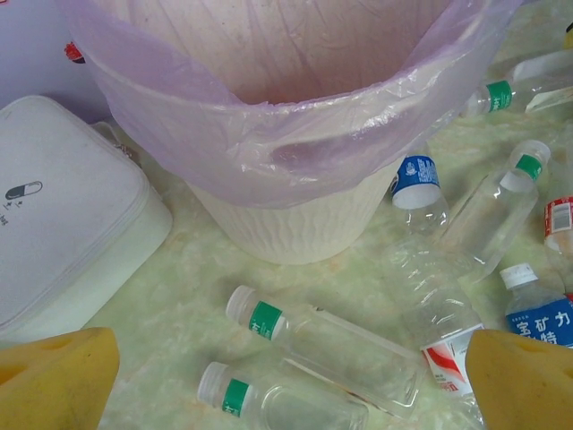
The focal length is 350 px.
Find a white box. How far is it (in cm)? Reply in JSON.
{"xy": [84, 219], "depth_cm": 37.5}
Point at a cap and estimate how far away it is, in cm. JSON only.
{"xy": [517, 275], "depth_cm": 37.1}
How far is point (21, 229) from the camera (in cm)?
37.3
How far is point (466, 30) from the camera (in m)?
0.171
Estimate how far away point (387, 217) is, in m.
0.457
